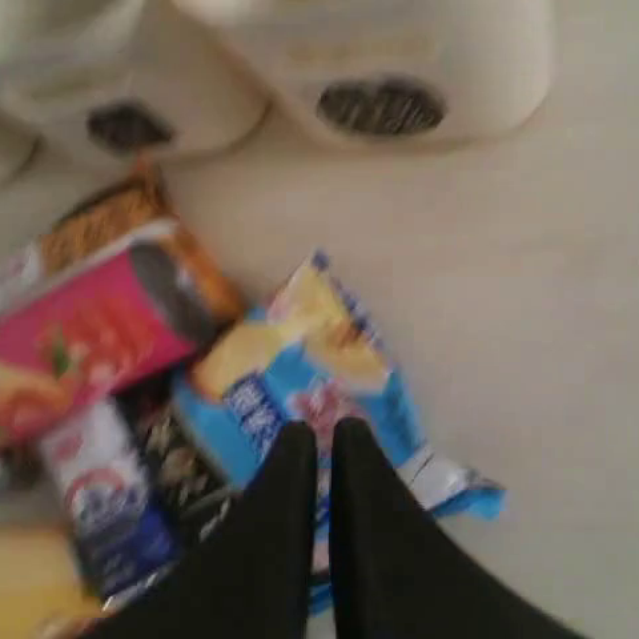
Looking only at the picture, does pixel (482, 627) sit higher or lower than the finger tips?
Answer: lower
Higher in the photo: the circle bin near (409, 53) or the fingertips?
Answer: the circle bin near (409, 53)
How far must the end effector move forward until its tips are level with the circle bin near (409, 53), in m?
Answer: 0.219 meters
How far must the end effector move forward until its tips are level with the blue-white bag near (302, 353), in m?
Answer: 0.203 meters
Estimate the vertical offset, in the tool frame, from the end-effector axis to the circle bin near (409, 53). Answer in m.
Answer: up by 0.067 meters
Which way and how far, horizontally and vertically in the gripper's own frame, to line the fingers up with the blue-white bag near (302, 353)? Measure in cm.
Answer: left by 1.1 centimeters / down by 7.7 centimeters
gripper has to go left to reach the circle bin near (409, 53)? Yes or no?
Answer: no
